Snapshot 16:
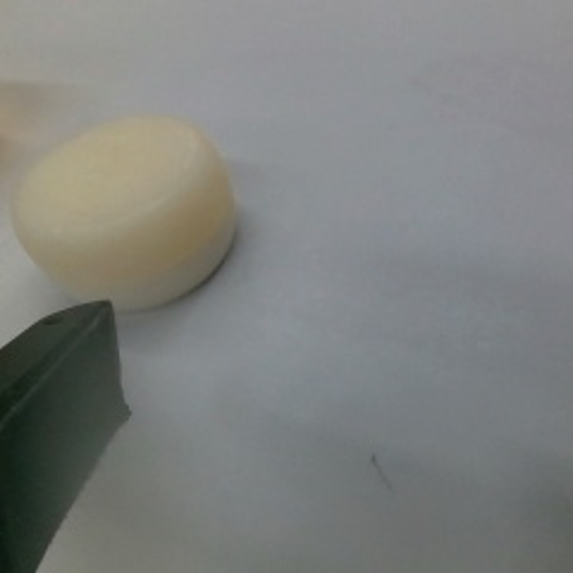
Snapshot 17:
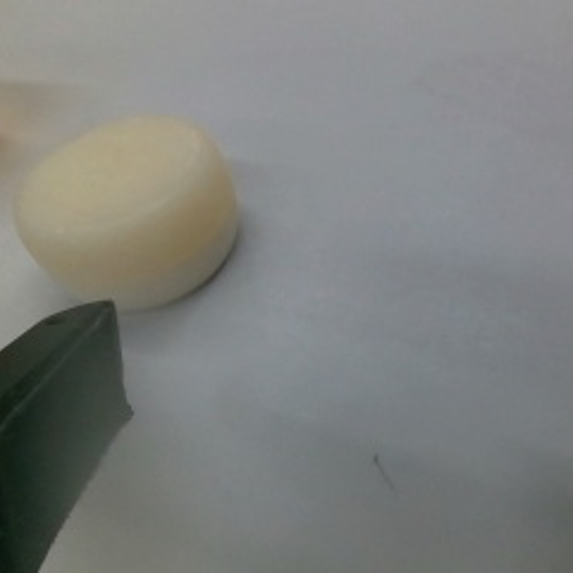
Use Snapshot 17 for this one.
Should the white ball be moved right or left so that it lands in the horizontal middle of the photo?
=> right
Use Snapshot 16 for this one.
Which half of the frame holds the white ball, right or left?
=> left
